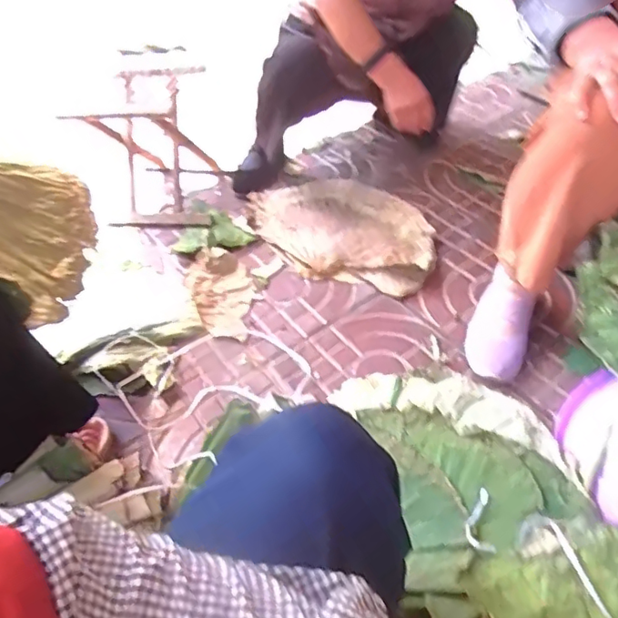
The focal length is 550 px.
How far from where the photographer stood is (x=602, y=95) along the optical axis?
27.44 inches

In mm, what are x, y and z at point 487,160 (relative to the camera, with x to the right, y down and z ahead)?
(467, -388, 1447)

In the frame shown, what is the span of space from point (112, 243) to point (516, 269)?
936 millimetres

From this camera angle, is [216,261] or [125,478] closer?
[125,478]

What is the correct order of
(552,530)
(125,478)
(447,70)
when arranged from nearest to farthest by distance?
(552,530)
(125,478)
(447,70)

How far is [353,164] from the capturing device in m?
1.513

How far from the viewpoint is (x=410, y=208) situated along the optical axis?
1.313 meters

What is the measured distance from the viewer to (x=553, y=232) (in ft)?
2.566

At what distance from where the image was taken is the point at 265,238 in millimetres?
1326

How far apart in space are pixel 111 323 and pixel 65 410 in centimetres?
32.2

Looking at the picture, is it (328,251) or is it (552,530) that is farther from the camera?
(328,251)

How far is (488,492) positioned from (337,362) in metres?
0.365

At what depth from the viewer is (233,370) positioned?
3.452 ft

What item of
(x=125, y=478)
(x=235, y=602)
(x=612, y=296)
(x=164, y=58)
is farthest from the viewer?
(x=164, y=58)

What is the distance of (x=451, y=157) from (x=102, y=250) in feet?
3.014

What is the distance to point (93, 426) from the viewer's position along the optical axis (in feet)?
3.204

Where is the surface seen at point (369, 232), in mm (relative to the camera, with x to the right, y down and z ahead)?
(135, -172, 1245)

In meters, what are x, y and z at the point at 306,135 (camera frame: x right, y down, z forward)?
(-0.008, -0.484, 1.545)

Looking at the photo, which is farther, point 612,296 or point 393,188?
point 393,188

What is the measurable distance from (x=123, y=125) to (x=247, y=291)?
523 mm

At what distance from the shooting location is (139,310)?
114.2 centimetres

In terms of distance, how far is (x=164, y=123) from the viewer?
1342mm

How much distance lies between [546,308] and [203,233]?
78.0 centimetres
